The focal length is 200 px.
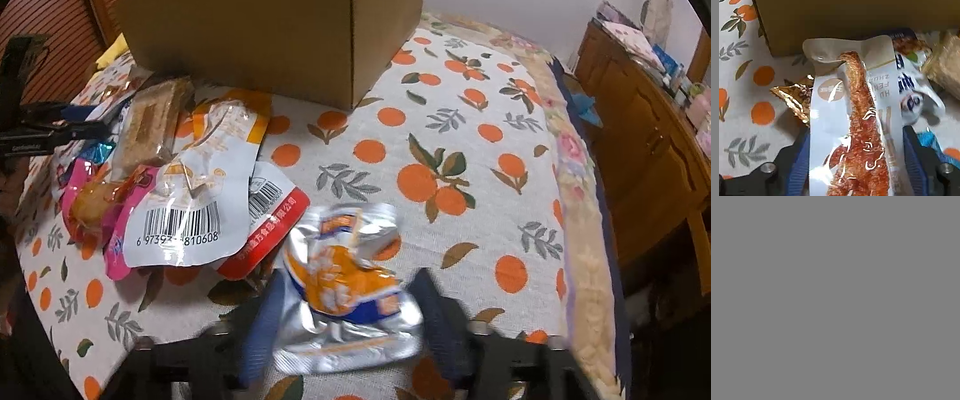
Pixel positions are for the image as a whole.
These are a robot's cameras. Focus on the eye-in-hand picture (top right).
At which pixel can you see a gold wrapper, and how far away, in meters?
(797, 96), 0.134 meters

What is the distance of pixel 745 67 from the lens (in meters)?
0.167

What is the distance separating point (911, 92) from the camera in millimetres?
132

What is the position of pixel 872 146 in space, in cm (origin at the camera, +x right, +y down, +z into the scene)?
(1.9, 2.8, 11.0)

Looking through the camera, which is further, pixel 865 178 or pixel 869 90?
pixel 869 90

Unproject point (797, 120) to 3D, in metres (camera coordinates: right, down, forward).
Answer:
(-0.031, 0.016, 0.143)

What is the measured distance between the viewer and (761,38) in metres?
0.185

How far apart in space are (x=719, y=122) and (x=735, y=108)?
1.9cm

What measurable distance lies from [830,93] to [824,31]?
2.34 inches

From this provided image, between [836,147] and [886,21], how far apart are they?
0.118 m

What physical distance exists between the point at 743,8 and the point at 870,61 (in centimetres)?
18.5

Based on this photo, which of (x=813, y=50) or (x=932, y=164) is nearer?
(x=932, y=164)

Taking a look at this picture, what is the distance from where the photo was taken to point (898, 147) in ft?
0.361

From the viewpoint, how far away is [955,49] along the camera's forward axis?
14.0 centimetres

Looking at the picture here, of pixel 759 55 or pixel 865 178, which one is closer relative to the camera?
pixel 865 178

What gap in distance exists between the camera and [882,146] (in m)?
0.110

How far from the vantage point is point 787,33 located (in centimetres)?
14.9

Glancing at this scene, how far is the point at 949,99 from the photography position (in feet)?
0.492
